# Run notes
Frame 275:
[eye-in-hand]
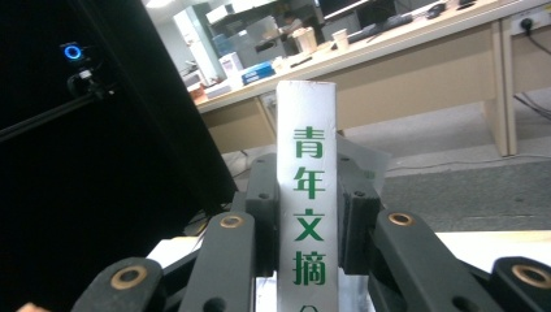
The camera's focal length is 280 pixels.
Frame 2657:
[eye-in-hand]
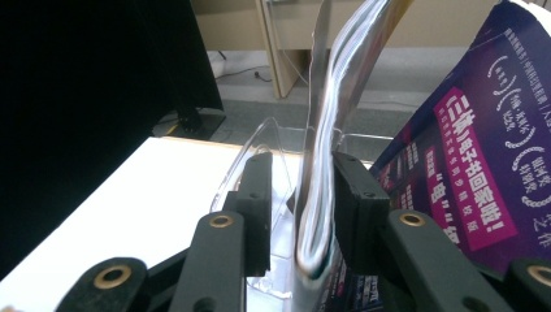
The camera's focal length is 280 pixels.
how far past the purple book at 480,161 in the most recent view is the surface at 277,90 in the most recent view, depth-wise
Something like 1.63 metres.

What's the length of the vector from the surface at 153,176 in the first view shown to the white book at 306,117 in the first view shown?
I'd say 1.66 metres.

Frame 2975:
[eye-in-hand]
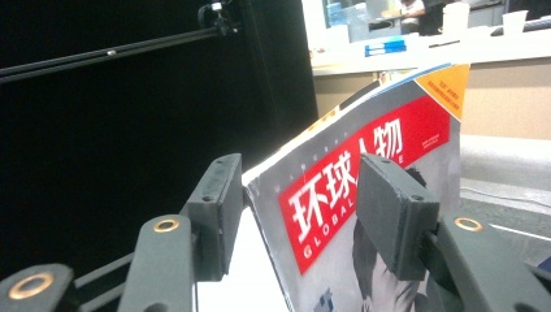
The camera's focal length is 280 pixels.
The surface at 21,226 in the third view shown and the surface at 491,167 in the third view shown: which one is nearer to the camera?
Should be the surface at 21,226 in the third view shown.

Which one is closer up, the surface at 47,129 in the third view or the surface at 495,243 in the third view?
Going with the surface at 495,243 in the third view.

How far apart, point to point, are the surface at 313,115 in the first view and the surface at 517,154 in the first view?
Around 1.73 metres, point to point.

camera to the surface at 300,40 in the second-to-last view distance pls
Roughly 1.52 metres.

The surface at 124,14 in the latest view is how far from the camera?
That's 1.09 metres.

